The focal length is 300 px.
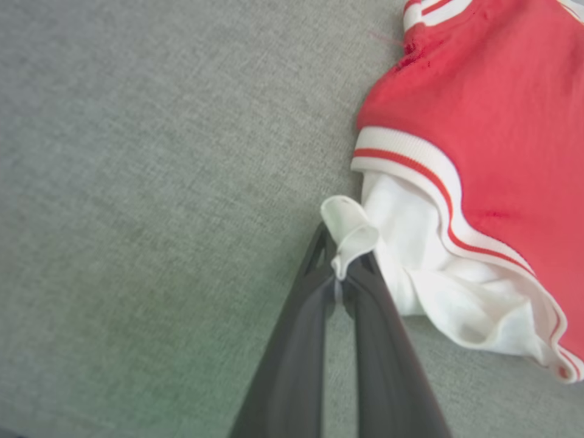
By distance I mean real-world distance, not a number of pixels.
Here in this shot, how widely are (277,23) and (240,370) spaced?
0.136m

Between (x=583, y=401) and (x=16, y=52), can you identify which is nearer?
(x=16, y=52)

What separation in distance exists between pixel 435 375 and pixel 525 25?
193 mm

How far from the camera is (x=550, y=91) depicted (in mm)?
153

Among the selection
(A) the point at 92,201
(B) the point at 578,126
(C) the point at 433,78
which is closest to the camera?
(A) the point at 92,201

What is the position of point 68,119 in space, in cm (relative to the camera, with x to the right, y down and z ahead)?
(-7.1, -3.2, 9.9)

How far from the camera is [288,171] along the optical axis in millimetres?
113

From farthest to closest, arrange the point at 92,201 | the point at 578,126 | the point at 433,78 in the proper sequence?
the point at 578,126, the point at 433,78, the point at 92,201

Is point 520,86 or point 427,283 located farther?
point 520,86

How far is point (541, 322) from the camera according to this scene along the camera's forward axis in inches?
4.55

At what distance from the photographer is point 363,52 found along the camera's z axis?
13.2 centimetres

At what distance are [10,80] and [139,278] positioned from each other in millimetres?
75

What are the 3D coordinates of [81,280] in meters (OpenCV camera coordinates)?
(-0.062, 0.018, 0.094)

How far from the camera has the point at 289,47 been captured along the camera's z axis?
0.122 meters

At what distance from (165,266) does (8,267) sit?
0.138ft

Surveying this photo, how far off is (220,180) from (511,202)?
0.446 ft

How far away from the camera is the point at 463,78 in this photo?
12.9 centimetres

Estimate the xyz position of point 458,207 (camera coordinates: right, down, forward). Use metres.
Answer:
(0.071, -0.005, 0.118)

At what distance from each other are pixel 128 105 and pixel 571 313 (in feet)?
0.709

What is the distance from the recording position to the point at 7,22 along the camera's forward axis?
99 mm

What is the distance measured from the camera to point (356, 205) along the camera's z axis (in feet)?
0.305

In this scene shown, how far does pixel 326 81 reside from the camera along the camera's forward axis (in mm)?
124
